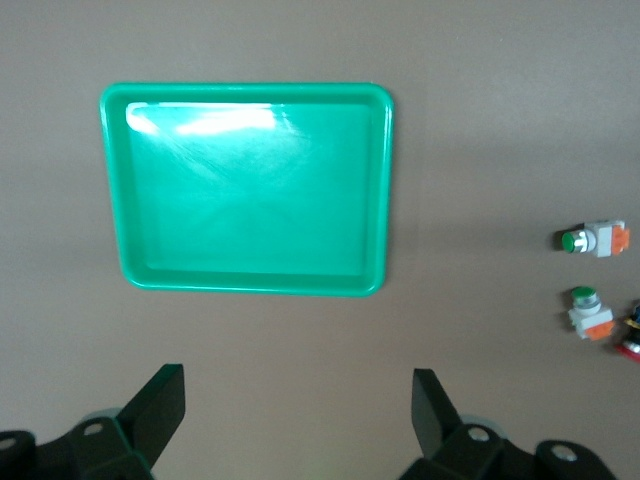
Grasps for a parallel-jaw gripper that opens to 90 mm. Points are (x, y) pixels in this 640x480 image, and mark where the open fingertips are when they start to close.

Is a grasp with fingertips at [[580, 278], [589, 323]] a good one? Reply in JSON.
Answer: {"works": false, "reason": "finger_hits_object"}

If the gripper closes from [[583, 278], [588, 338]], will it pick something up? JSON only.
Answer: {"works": true}

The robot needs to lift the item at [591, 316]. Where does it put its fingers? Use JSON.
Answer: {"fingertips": [[562, 316], [609, 302]]}

